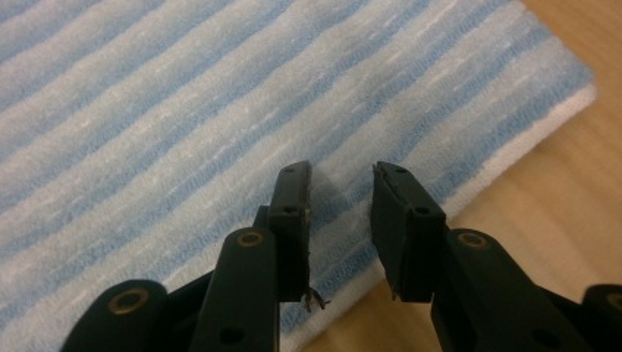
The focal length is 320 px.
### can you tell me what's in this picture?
a black two-fingered gripper is held over a blue and white striped towel spread on a light wooden surface.

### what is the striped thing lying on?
a light wooden surface

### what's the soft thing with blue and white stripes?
a towel or cloth

### Checking: how far is the point at <226, 129> from the towel seen at <184, 110>?
About 2.0 centimetres.

